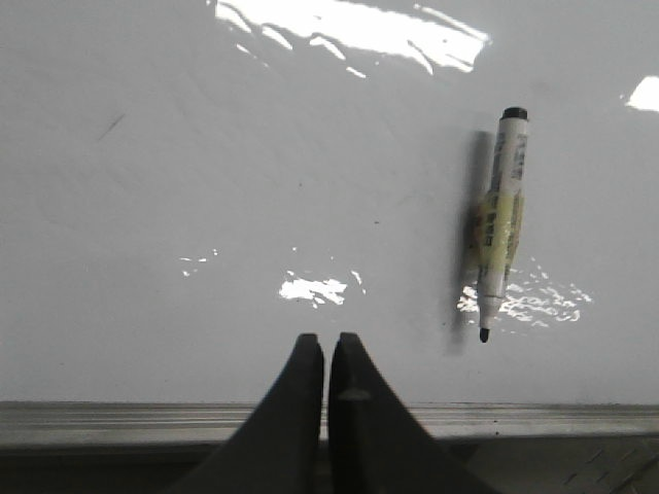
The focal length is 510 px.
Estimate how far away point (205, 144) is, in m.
0.253
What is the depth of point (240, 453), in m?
0.068
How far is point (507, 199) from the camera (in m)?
0.277
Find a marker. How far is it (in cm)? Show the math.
Position in the image: (499, 211)
Edges: (481, 339), (514, 107)
Size in the image = √((514 − 481)² + (339 − 107)²) = 234 px
Physical size ≈ 12.9 cm
Depth = focal length × physical size ÷ size in the image = 510 × 12.9 ÷ 234 = 28.1 cm
